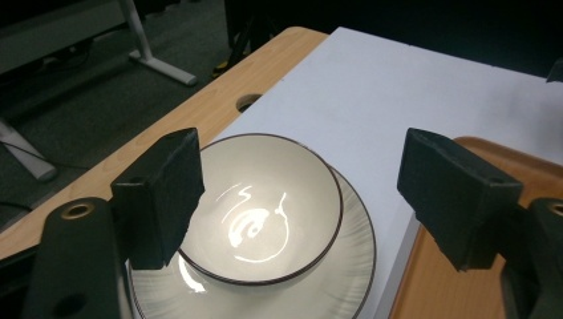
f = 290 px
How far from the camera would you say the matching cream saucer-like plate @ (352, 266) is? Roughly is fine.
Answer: About 21 cm
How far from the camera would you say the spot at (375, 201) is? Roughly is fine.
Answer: About 27 cm
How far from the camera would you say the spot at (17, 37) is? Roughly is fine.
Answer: About 120 cm
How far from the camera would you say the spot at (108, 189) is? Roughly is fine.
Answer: About 30 cm
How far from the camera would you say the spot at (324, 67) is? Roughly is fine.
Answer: About 43 cm
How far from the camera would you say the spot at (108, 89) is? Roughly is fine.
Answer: About 156 cm
